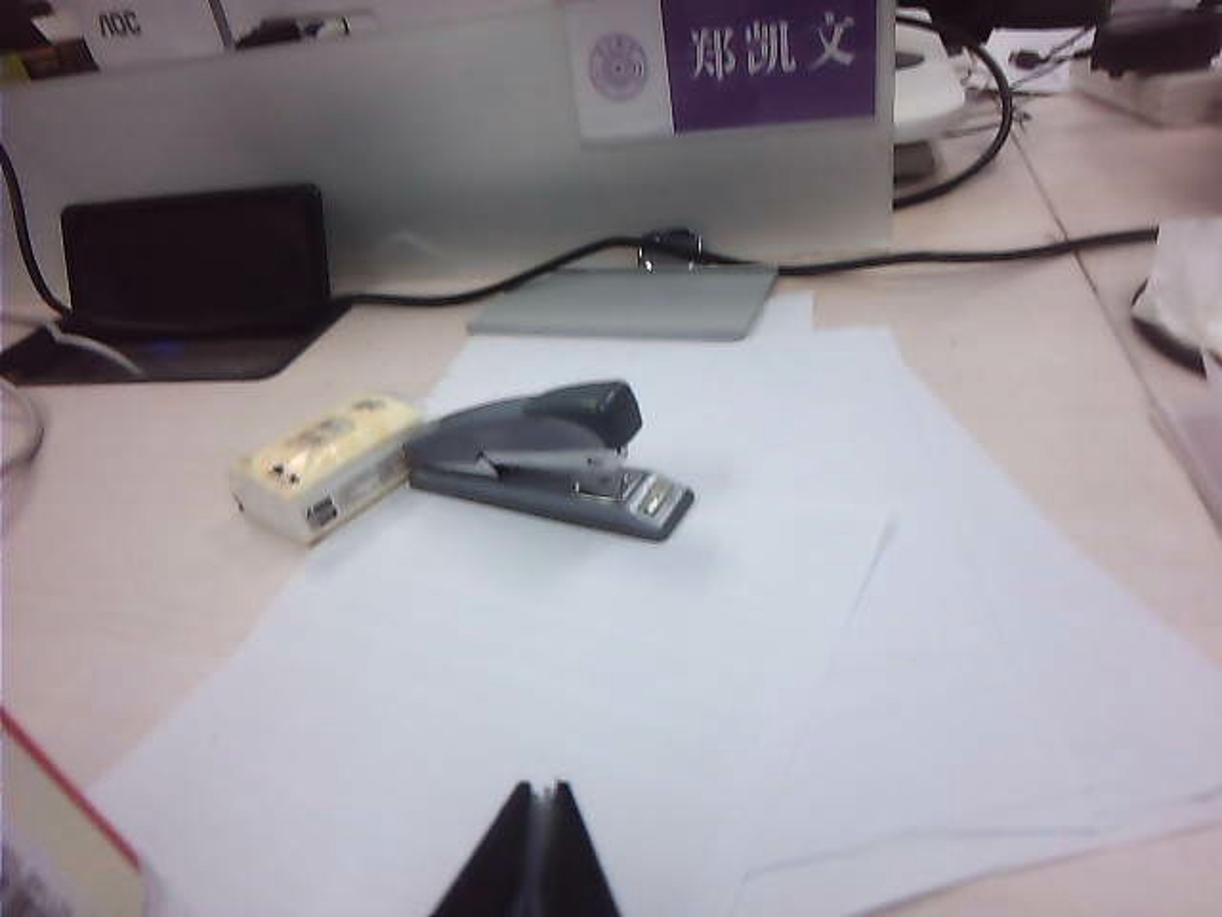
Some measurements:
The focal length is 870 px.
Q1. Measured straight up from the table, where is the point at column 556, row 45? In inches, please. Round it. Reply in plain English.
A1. The point at column 556, row 45 is 6 in above the table.

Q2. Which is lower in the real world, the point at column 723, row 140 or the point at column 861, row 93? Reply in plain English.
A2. Of the point at column 723, row 140 and the point at column 861, row 93, the point at column 723, row 140 is lower.

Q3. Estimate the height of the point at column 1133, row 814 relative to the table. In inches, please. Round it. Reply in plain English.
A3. Relative to the table, the height of the point at column 1133, row 814 is 0 in.

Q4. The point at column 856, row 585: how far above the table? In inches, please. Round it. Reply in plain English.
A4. Relative to the table, the height of the point at column 856, row 585 is 0 in.

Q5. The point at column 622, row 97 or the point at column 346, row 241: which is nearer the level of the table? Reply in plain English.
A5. The one that's lower is the point at column 346, row 241.

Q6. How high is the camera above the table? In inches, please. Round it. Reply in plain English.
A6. The lens's height over the table is 9 in.

